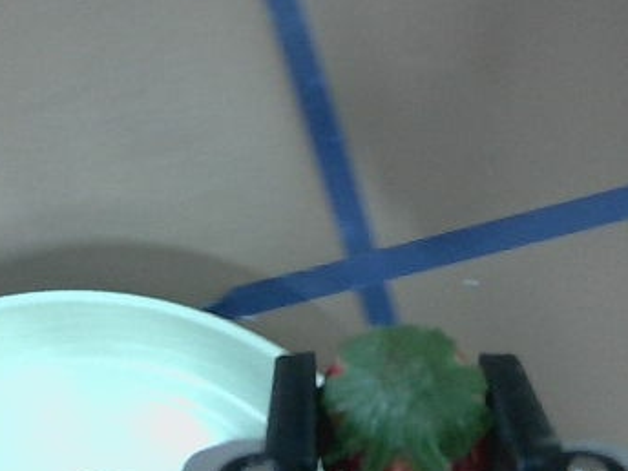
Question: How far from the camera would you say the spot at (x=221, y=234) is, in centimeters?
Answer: 24.9

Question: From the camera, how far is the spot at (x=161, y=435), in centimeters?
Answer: 26.0

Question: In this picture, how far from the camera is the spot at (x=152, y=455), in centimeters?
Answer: 26.2

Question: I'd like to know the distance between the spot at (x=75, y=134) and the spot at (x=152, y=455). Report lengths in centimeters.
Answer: 9.9

